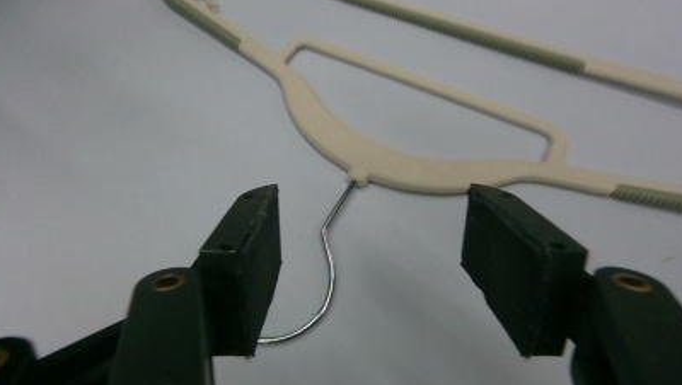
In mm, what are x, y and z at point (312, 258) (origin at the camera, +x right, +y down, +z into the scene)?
(-11, 26, 146)

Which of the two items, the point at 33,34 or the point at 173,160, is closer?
the point at 173,160

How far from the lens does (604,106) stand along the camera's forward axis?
189 millimetres

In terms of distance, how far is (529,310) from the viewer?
0.243 ft

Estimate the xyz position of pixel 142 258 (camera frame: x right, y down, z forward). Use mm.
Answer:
(-79, 26, 146)

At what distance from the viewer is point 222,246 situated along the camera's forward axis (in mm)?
70

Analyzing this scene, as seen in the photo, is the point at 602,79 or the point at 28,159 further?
the point at 602,79

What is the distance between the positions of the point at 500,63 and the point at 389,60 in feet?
0.204

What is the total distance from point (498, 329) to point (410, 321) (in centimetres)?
3.1

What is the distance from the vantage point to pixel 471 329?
0.433 ft

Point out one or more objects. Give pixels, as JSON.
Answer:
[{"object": "cream plastic hanger", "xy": [406, 160]}]

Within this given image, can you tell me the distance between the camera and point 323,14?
0.231 metres

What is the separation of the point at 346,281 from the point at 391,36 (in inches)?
5.98

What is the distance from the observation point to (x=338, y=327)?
0.132 metres

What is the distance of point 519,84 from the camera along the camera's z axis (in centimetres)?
19.8

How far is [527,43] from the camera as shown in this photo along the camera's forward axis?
0.693 ft

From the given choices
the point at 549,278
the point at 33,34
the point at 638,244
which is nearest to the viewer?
the point at 549,278

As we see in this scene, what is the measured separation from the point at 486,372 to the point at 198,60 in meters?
0.206
